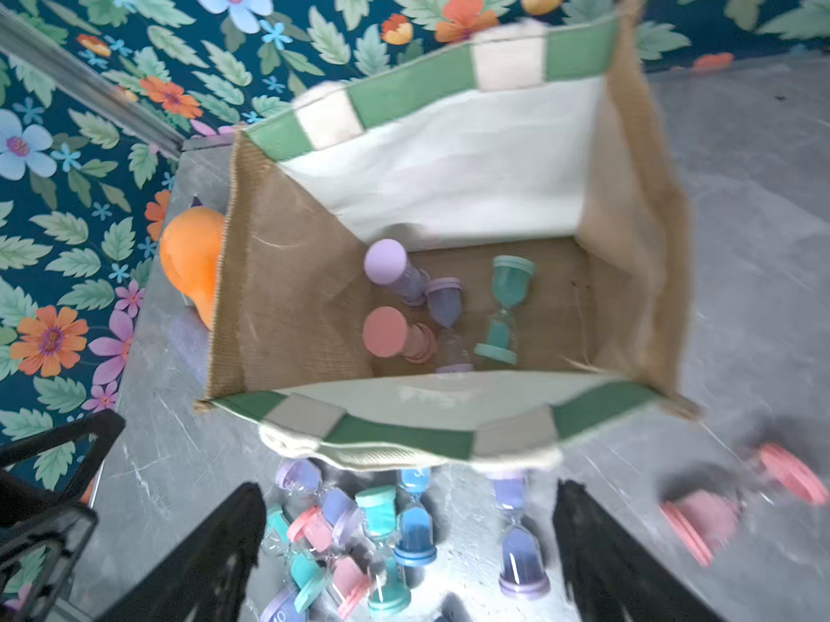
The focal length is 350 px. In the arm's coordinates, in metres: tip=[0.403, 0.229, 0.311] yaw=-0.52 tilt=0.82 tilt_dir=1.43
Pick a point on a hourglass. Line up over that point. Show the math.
Hourglass: at (512, 268)
Going straight down, the gripper lands at: (460, 470)
Gap right in the image ≈ 0.024 m
Gap up in the image ≈ 0.159 m
Image right, in the arm's axes = (cos(yaw), sin(yaw)) = (cos(-0.52), sin(-0.52)) = (0.868, -0.497)
Image up, in the arm's axes = (-sin(yaw), cos(yaw)) = (0.497, 0.868)
Move = gap right × image right + gap up × image up = 0.024 × (0.868, -0.497) + 0.159 × (0.497, 0.868) = (0.100, 0.126) m
Goal = tip + move = (0.403, 0.229) + (0.100, 0.126) = (0.503, 0.355) m
Length of the move = √(0.100² + 0.126²) = 0.161 m
Lined up to begin with (within 0.02 m)? 0.161 ≥ 0.02, so no
